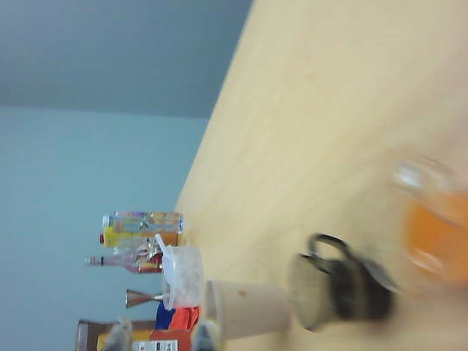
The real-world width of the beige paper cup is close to 6.0 cm.
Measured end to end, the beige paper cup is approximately 10.9 cm.
